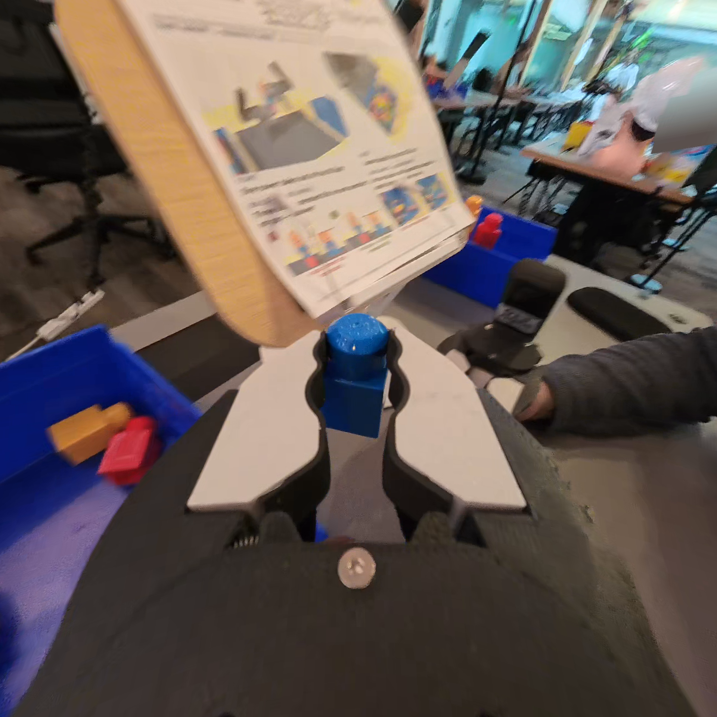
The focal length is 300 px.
(1) Let me know the depth of pixel (x=83, y=524).
A. 257 millimeters B. 408 millimeters C. 161 millimeters
Solution: A. 257 millimeters
(2) Let me know the depth of pixel (x=617, y=445).
A. 698 millimeters B. 1249 millimeters C. 2233 millimeters D. 391 millimeters
Solution: D. 391 millimeters
(3) Let me know the depth of pixel (x=660, y=223).
A. 460 millimeters B. 914 millimeters C. 1819 millimeters D. 3617 millimeters
Solution: C. 1819 millimeters
(4) Let me know the depth of pixel (x=632, y=598).
A. 270 millimeters B. 153 millimeters C. 49 millimeters D. 87 millimeters
Solution: C. 49 millimeters
(5) Let me know the depth of pixel (x=19, y=20).
A. 866 millimeters B. 1725 millimeters
Solution: A. 866 millimeters
(6) Let me know the depth of pixel (x=357, y=387).
A. 131 millimeters B. 15 millimeters C. 64 millimeters D. 31 millimeters
Solution: A. 131 millimeters
